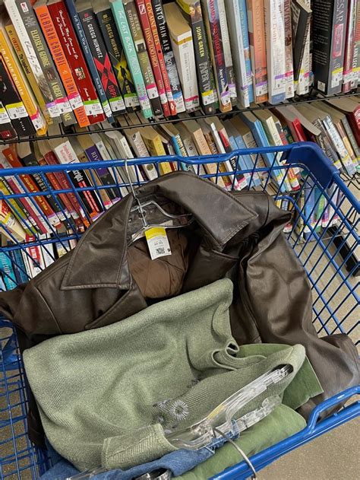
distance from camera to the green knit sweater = 1.22 m
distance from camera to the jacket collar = 1.15 m
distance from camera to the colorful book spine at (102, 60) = 1.33 m
